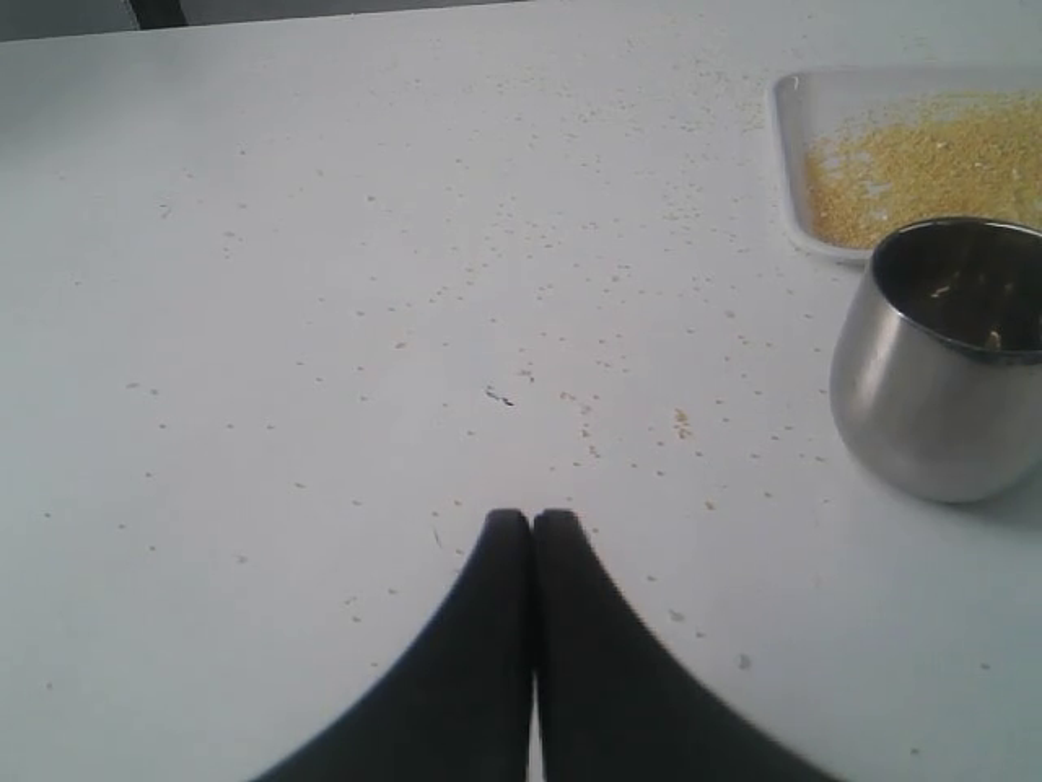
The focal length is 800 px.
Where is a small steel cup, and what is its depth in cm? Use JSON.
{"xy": [938, 351], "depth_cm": 22.5}
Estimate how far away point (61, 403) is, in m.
0.343
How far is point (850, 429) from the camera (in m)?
0.270
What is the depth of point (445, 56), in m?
0.585
